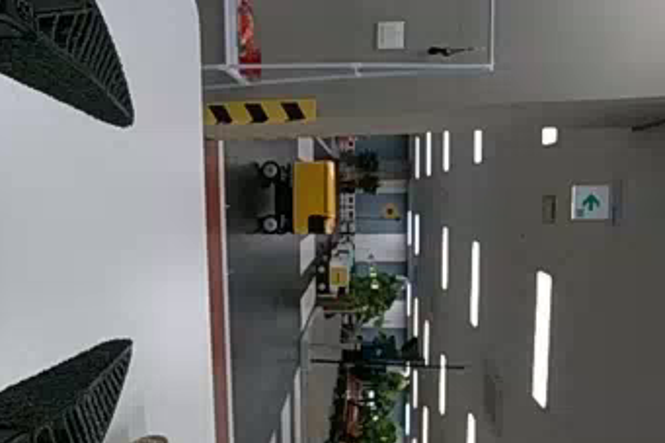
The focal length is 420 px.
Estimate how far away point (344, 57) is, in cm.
206.7
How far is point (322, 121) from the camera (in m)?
2.246
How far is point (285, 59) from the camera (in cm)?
211.6
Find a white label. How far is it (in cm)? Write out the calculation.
Pixel: (591, 201)
Edges: (591, 186), (591, 219)
Apparent size = 219 - 186 = 33 px
Real size ~ 22.1 cm
Depth = focal length * real size / apparent size = 420 * 22.1 / 33 = 281.3 cm
